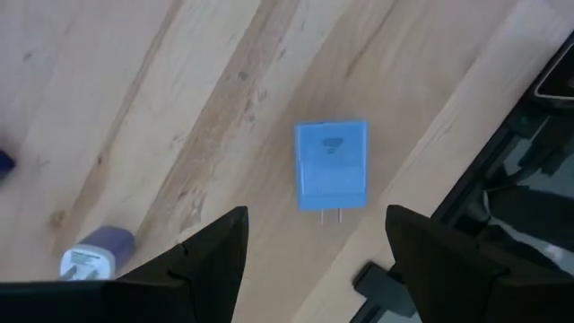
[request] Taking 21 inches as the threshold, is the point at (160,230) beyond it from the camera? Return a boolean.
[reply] false
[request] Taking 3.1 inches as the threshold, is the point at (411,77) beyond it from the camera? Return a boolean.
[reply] true
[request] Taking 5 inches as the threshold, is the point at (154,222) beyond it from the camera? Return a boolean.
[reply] true
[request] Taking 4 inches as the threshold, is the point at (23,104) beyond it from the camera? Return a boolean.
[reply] true
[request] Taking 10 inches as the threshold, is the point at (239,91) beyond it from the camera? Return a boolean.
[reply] false
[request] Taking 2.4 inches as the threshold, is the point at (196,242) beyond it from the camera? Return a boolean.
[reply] true
